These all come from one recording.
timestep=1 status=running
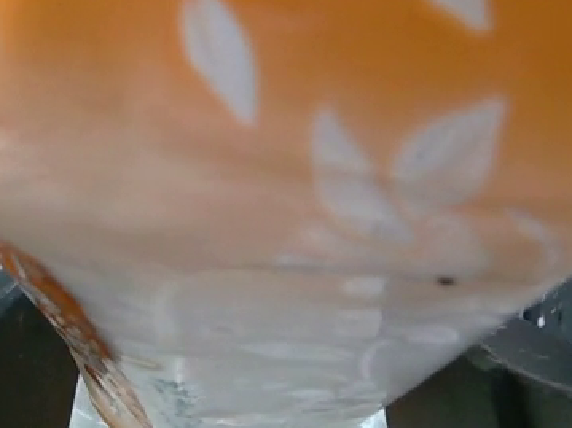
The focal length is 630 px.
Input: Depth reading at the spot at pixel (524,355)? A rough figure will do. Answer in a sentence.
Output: The picture puts the spot at pixel (524,355) at a depth of 0.08 m.
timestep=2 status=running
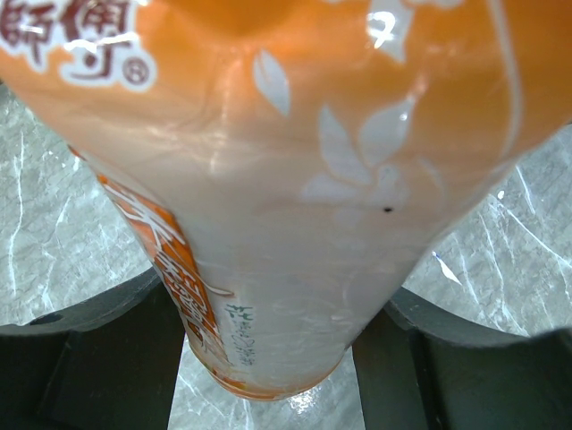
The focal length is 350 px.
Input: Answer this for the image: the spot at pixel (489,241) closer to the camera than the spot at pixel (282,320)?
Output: no
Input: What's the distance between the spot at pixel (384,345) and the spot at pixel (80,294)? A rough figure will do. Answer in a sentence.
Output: From the spot at pixel (384,345) to the spot at pixel (80,294) it is 0.25 m.
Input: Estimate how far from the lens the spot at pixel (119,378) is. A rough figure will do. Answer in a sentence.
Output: From where the picture was taken, the spot at pixel (119,378) is about 0.08 m away.
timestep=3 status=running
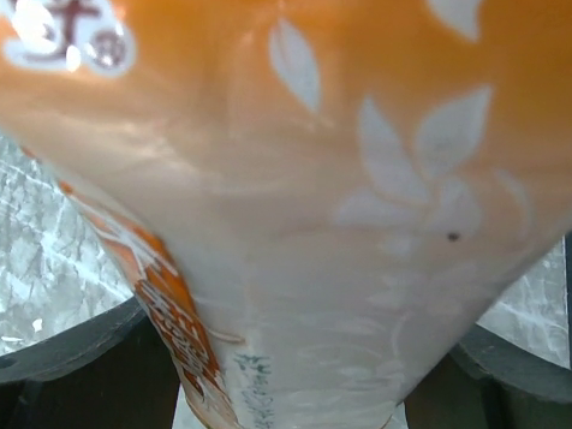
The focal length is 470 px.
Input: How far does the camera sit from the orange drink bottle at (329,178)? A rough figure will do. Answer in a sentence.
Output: The camera sees the orange drink bottle at (329,178) at a depth of 0.05 m.
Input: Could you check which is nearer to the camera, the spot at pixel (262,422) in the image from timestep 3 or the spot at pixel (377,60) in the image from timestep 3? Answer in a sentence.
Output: Checking the spot at pixel (262,422) in the image from timestep 3 against the spot at pixel (377,60) in the image from timestep 3, the one with less depth is the spot at pixel (377,60) in the image from timestep 3.
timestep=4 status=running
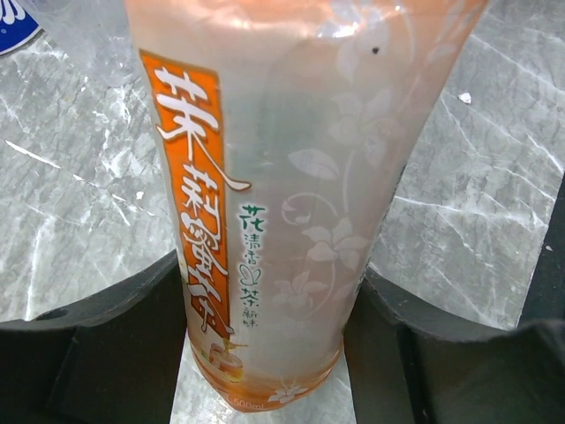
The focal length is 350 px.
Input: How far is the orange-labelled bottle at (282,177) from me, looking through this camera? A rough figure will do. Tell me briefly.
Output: The depth of the orange-labelled bottle at (282,177) is 0.07 m.
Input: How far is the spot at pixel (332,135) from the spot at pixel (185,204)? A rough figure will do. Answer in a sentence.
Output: The actual distance between the spot at pixel (332,135) and the spot at pixel (185,204) is close to 0.04 m.
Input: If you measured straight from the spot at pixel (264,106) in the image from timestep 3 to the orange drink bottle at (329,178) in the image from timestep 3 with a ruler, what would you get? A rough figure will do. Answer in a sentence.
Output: Going straight from the spot at pixel (264,106) in the image from timestep 3 to the orange drink bottle at (329,178) in the image from timestep 3 covers 0.01 m.
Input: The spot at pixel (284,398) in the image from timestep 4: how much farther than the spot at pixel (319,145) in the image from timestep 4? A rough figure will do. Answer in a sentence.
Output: Relative to the camera, the spot at pixel (284,398) in the image from timestep 4 is deeper than the spot at pixel (319,145) in the image from timestep 4 by 0.06 m.
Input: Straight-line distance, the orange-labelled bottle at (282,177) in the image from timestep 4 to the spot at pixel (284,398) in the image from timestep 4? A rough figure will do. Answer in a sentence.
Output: A string stretched from the orange-labelled bottle at (282,177) in the image from timestep 4 to the spot at pixel (284,398) in the image from timestep 4 would measure 0.09 m.
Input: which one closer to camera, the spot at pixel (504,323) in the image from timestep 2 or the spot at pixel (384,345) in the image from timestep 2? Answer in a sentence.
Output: Comparing the spot at pixel (504,323) in the image from timestep 2 and the spot at pixel (384,345) in the image from timestep 2, the smaller distance from the camera belongs to the spot at pixel (384,345) in the image from timestep 2.
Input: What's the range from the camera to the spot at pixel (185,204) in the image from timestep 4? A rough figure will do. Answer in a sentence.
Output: The camera depth at the spot at pixel (185,204) in the image from timestep 4 is 0.08 m.
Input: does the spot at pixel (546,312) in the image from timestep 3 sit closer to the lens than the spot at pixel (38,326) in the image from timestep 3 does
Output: yes
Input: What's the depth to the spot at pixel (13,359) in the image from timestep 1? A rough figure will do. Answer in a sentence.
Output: The z-distance from the camera to the spot at pixel (13,359) in the image from timestep 1 is 0.10 m.
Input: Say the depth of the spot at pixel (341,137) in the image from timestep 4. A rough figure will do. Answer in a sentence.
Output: The z-distance from the camera to the spot at pixel (341,137) in the image from timestep 4 is 0.06 m.
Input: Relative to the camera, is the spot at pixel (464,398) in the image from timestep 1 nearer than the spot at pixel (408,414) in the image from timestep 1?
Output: yes
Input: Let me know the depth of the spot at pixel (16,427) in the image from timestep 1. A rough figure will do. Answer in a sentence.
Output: The camera depth at the spot at pixel (16,427) in the image from timestep 1 is 0.10 m.
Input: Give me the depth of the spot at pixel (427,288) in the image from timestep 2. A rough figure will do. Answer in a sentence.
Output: The spot at pixel (427,288) in the image from timestep 2 is at a depth of 0.28 m.
